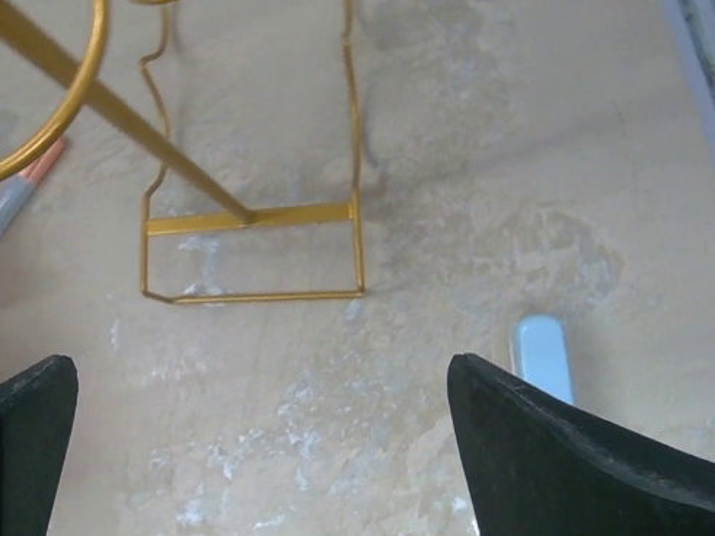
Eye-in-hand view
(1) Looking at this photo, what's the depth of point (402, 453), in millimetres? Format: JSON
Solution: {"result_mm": 441}
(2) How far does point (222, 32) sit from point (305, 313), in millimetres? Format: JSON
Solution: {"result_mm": 230}
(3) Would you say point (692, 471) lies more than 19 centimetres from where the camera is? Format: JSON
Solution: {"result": false}
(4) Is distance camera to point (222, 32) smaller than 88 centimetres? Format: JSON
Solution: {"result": true}
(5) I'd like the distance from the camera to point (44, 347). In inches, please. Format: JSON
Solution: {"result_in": 19}
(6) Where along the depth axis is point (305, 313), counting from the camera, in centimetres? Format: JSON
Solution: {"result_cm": 46}
